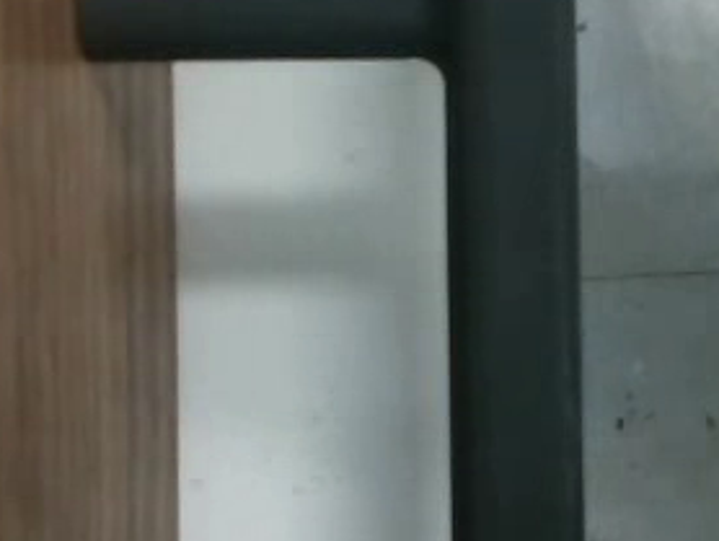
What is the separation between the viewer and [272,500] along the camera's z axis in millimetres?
286

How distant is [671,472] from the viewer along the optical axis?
1.279 ft

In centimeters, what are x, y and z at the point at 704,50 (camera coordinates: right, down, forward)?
(8.7, -5.6, 39.3)

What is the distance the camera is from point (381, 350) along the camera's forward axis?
287mm

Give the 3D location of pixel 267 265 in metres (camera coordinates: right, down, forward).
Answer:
(-0.017, -0.001, 0.289)

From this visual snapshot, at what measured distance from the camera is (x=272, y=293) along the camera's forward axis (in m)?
0.289

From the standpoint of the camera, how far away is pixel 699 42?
1.289 feet

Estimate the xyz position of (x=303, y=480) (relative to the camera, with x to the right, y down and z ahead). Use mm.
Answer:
(-10, 38, 286)

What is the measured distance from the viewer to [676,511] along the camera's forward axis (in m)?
0.389

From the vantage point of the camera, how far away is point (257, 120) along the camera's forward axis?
29.1cm

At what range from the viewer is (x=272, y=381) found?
288 mm

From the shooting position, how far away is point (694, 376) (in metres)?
0.391
